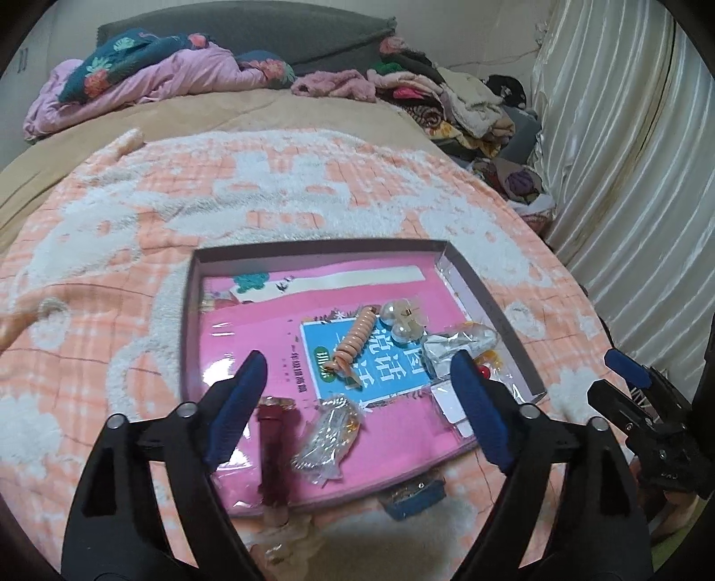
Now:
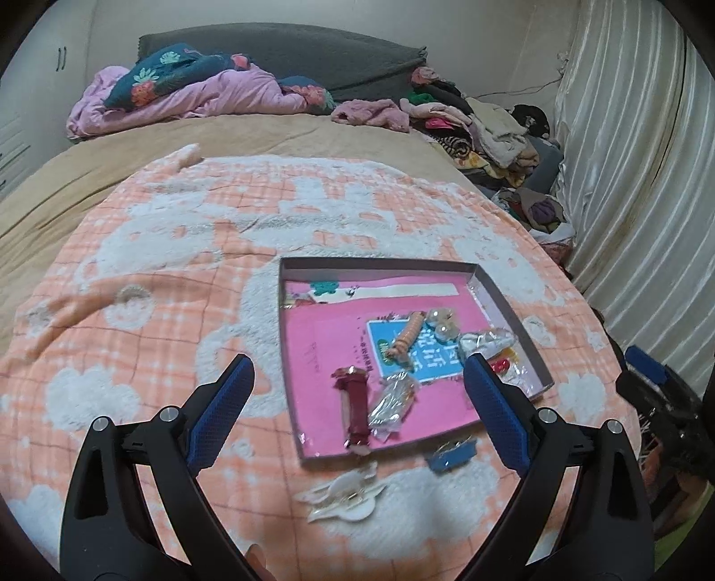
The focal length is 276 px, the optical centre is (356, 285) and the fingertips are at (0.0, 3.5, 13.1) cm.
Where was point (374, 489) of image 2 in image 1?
[310, 546]
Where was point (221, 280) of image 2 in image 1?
[135, 282]
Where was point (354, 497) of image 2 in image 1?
[281, 563]
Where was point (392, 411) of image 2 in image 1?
[326, 453]
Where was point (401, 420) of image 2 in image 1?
[341, 461]
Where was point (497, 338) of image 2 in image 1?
[473, 339]
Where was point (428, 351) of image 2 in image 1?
[382, 358]
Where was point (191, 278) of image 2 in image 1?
[101, 284]
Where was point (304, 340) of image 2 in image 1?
[221, 353]
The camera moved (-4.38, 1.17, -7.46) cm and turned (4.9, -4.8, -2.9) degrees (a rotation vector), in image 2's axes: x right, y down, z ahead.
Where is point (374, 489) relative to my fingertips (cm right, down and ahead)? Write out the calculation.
Same point in image 1: (310, 546)
Lens distortion: too large to triangulate
Estimated depth: about 16.7 cm
Right of the camera: about 1.3 cm
Down from the camera: about 15.5 cm
Offset = (right, down, depth) - fingertips = (1.3, 15.5, 16.7) - (0.0, 3.5, 13.1) = (1.3, 12.0, 3.6) cm
If I closed now, would that point be between the fingertips? no
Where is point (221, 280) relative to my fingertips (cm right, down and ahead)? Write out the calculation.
Same point in image 1: (135, 282)
Lens distortion: too large to triangulate
Estimated depth: about 30.8 cm
Right of the camera: about -16.5 cm
Down from the camera: about -0.6 cm
Offset = (right, down, depth) - fingertips = (-16.5, -0.6, 30.8) - (0.0, 3.5, 13.1) = (-16.5, -4.1, 17.7) cm
If I closed now, would that point be between the fingertips? no
